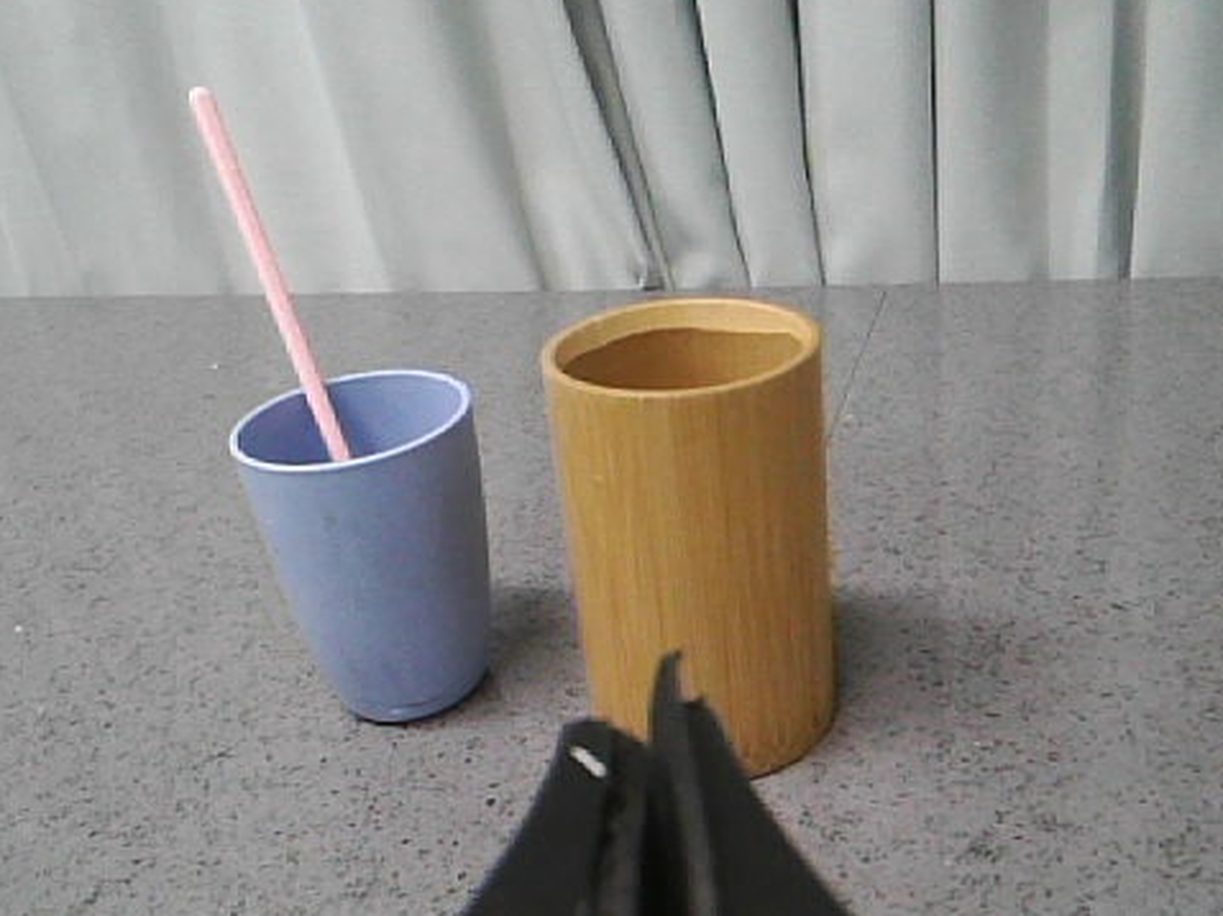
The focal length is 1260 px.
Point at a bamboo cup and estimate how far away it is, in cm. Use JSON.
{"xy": [686, 420], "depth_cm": 33.5}
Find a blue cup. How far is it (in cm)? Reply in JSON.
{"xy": [374, 536], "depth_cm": 39.1}
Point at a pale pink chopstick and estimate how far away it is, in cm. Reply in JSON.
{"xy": [249, 221], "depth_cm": 44.5}
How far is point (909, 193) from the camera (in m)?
0.762
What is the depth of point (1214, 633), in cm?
42.8
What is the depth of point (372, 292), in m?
0.911
